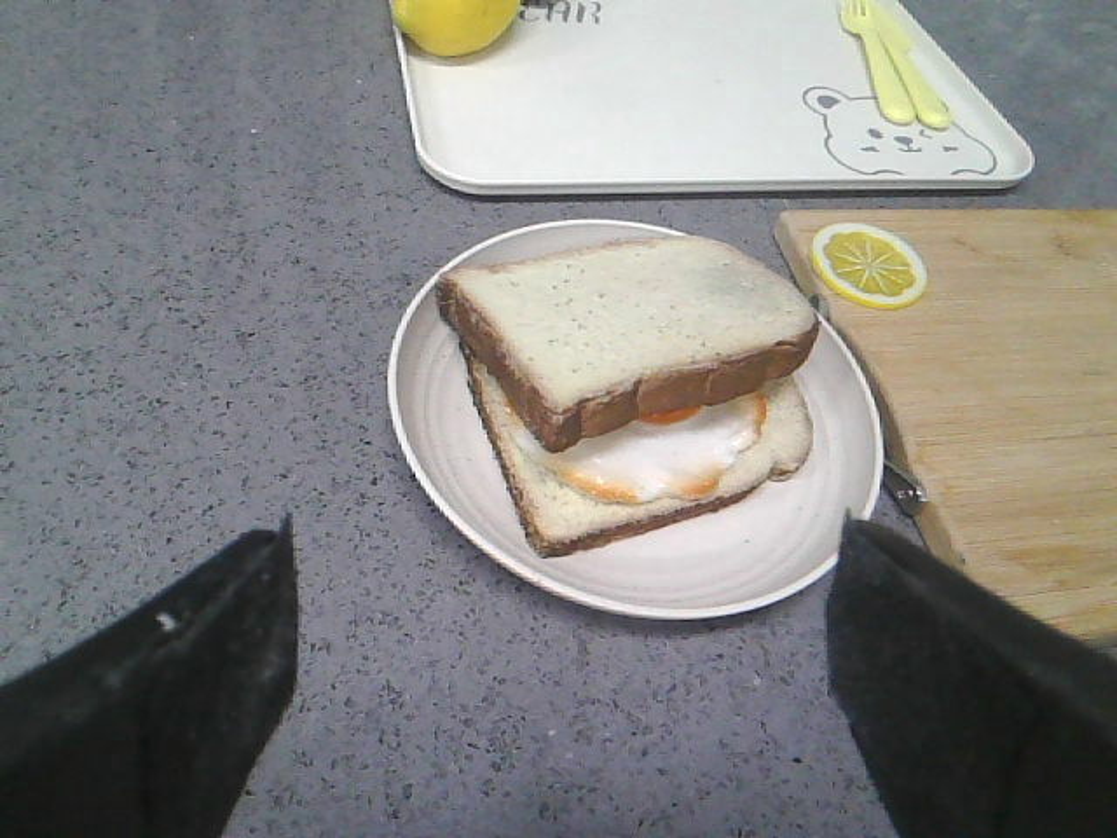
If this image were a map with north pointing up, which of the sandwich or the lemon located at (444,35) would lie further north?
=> the lemon
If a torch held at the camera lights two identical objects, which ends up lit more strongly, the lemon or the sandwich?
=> the sandwich
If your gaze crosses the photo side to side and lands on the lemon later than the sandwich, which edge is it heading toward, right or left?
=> left
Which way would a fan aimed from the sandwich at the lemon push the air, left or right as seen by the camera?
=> left
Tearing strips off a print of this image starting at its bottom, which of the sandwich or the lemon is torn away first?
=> the sandwich
